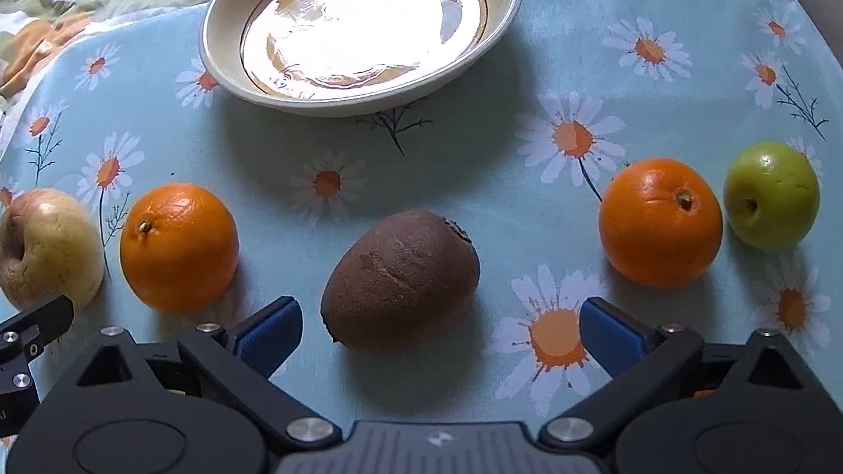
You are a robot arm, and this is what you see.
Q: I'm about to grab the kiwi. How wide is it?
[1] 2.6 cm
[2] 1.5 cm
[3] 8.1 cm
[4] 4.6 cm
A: [4]
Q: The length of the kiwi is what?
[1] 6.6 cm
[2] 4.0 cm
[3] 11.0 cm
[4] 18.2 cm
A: [1]
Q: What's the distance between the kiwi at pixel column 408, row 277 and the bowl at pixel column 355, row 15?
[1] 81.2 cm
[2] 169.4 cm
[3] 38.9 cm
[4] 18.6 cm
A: [4]
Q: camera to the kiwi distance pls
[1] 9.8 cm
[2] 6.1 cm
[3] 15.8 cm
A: [3]
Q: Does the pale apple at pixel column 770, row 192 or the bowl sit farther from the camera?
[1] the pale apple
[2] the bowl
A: [2]
